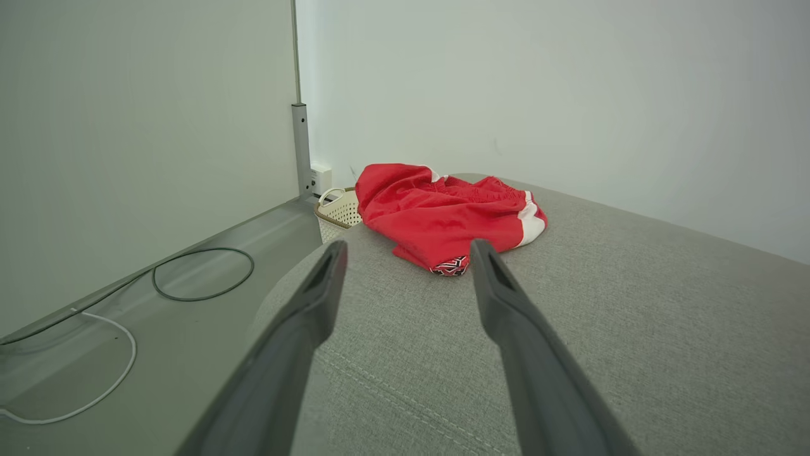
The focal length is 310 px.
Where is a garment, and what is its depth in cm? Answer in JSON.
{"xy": [442, 212], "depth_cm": 32.4}
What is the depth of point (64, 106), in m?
0.469
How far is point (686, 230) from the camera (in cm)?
40.2
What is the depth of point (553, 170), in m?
0.662
